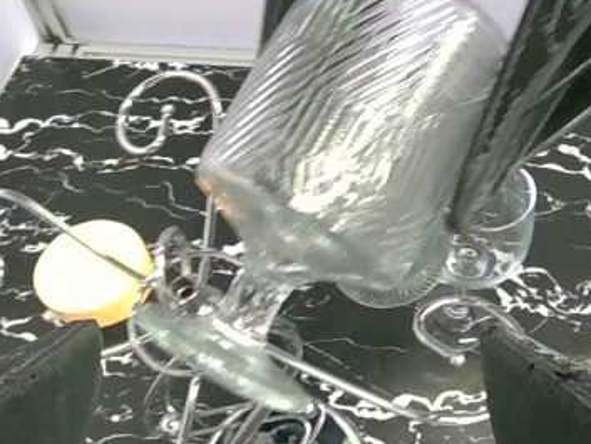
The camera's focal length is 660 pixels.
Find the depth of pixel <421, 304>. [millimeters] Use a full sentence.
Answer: The estimated depth of pixel <421, 304> from the camera is 607 mm.
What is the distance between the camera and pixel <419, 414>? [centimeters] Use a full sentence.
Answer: Pixel <419, 414> is at a depth of 54.7 cm.
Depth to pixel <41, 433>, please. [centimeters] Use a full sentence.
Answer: Relative to the camera, pixel <41, 433> sits at a depth of 11.3 cm.
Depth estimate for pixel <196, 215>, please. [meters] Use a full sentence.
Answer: The camera is separated from pixel <196, 215> by 0.692 m.
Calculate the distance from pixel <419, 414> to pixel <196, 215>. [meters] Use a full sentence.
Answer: The distance separating pixel <419, 414> and pixel <196, 215> is roughly 0.306 m.
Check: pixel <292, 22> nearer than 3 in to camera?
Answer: No.
